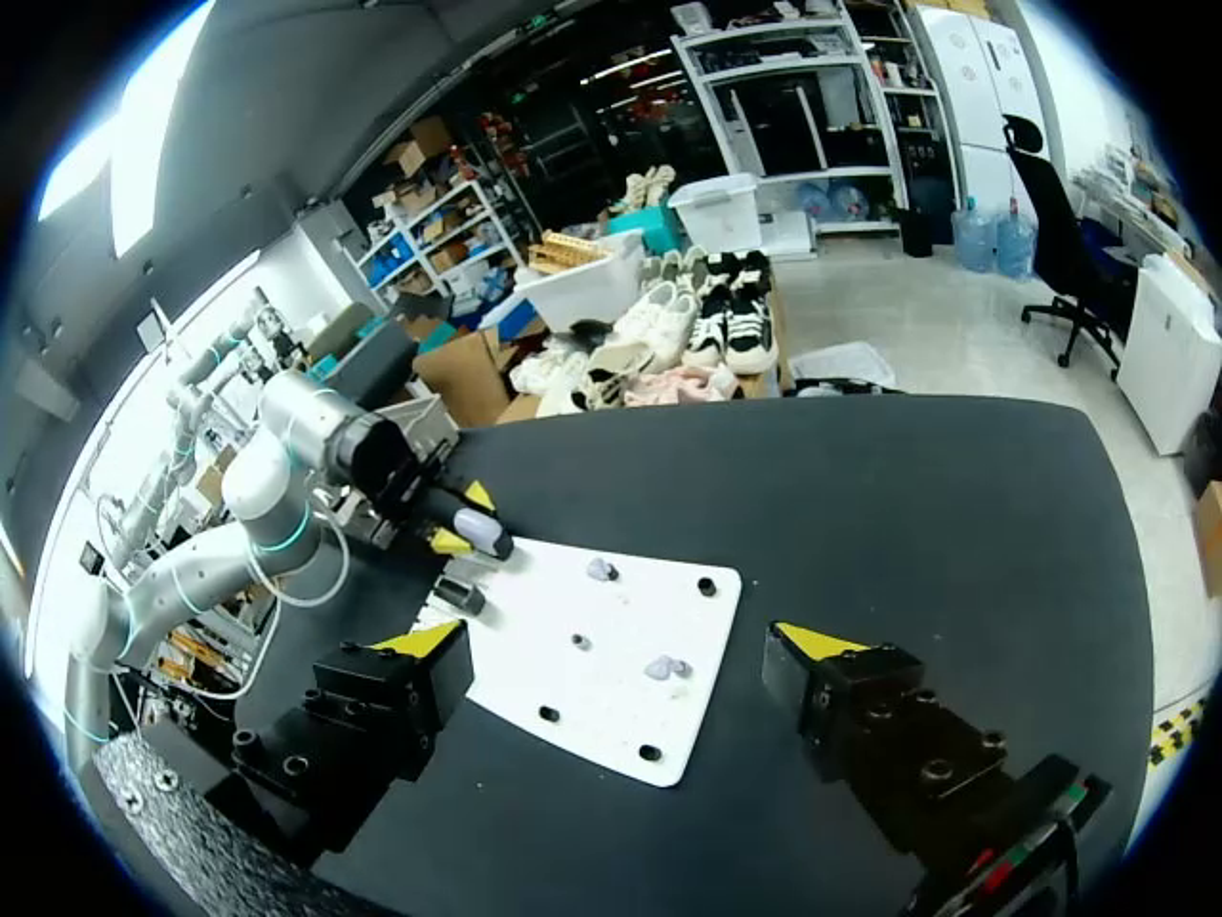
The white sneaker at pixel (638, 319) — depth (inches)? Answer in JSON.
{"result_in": 37.7}

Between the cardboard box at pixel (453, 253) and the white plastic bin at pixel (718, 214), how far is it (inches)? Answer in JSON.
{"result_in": 126.8}

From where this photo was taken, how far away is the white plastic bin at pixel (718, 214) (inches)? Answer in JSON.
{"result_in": 42.9}

